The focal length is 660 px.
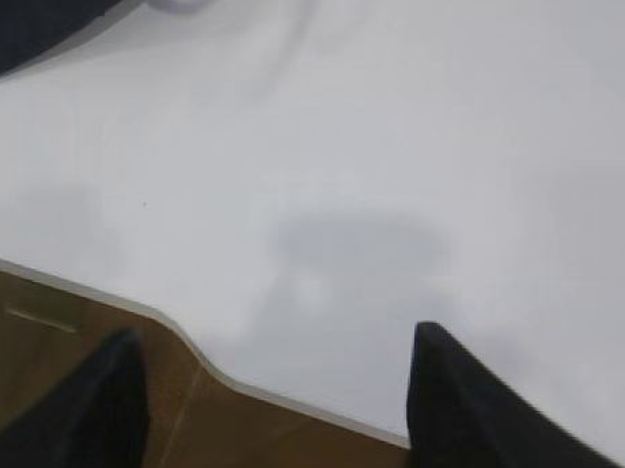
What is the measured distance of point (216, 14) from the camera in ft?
1.656

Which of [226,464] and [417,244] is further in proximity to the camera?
[226,464]

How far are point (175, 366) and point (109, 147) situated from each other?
772 millimetres

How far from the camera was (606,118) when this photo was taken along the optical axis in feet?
1.651

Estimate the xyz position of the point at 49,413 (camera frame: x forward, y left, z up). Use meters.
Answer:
(0.086, 0.034, -0.023)

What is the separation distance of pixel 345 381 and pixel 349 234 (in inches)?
3.78

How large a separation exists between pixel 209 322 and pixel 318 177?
0.125 metres

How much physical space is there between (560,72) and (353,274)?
250 millimetres

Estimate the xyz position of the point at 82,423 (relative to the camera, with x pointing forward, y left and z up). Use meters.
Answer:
(0.084, 0.029, -0.024)

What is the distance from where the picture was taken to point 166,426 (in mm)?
1103

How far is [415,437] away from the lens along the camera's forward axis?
4.55 inches

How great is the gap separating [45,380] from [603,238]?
3.094 feet

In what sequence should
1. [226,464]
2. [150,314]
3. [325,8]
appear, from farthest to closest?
[226,464] → [325,8] → [150,314]

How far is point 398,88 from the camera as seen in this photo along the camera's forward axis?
491 mm

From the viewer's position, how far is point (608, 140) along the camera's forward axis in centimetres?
49.2

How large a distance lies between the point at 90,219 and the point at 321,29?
23.3 cm

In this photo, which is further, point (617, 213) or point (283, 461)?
point (283, 461)

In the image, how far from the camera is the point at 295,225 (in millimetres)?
418

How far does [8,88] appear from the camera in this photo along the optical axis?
1.447 feet

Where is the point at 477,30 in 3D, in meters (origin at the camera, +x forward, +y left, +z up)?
(0.535, -0.130, 0.161)

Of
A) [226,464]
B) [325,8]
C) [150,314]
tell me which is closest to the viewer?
[150,314]

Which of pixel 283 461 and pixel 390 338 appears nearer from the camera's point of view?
pixel 390 338

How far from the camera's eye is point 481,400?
0.092 m
